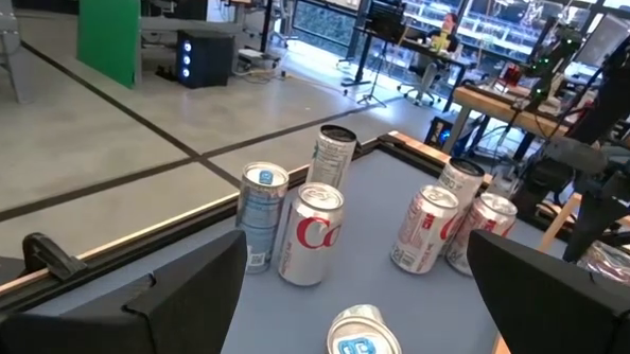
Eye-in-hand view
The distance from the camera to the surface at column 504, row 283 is 85mm.
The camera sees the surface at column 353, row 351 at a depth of 223mm.
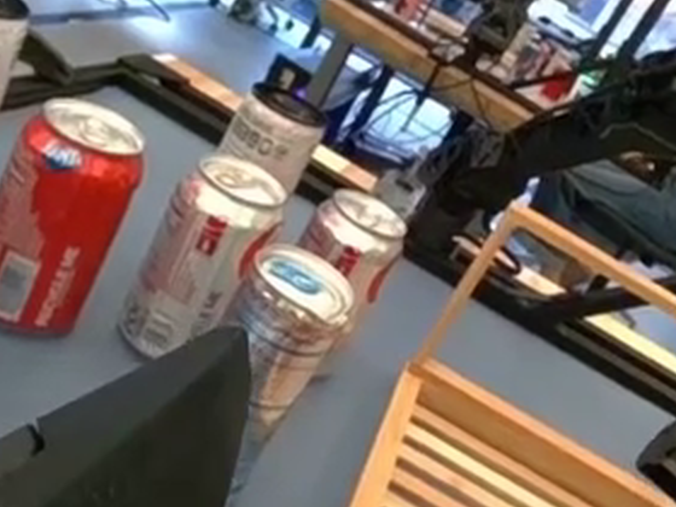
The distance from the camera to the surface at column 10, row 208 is 415mm.
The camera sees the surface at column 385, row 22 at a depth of 2023mm.
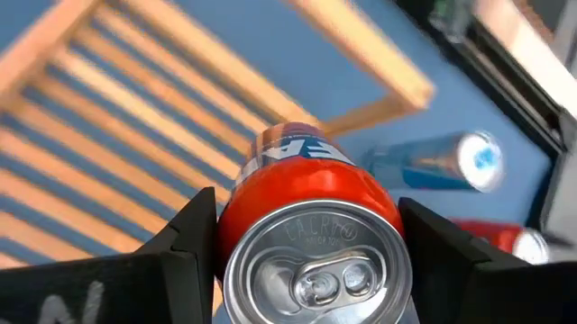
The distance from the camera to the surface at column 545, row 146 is 474mm.
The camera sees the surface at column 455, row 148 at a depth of 250mm.
